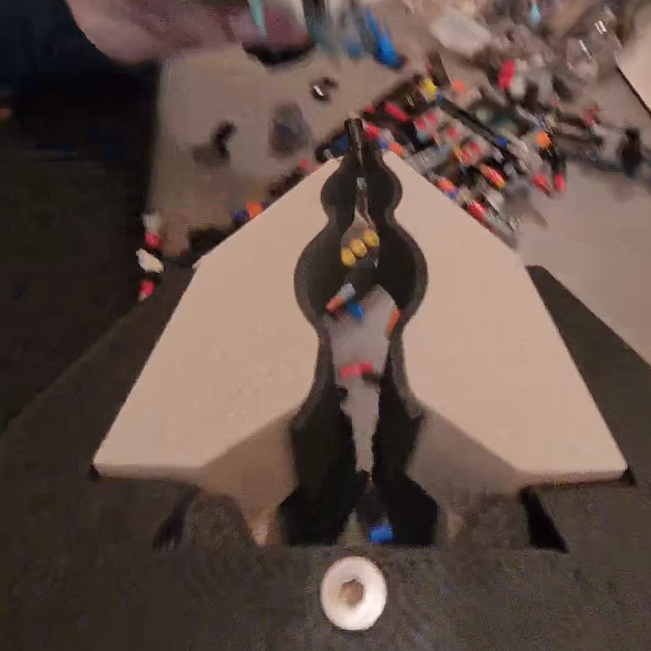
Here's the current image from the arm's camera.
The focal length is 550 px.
How far from the camera would you say the surface at x=598, y=596 is, in millimeters? Don't use digits.
fifty-four millimetres
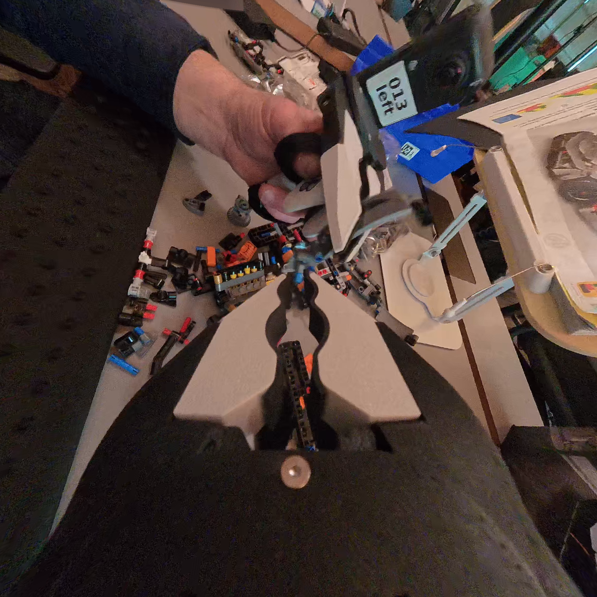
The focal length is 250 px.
How far from the camera would you say the surface at x=407, y=90 is, in millimeters? Don't use digits.
one hundred ninety-two millimetres
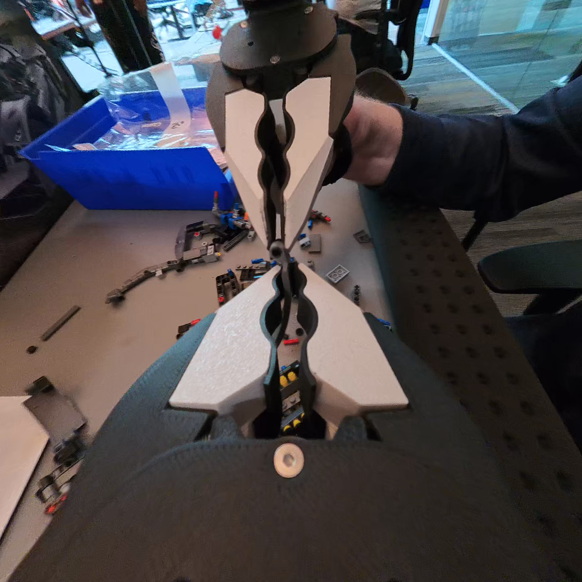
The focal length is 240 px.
How far from the camera would you say the surface at x=177, y=387 is, in millimeters? Don't use digits.
sixty-eight millimetres
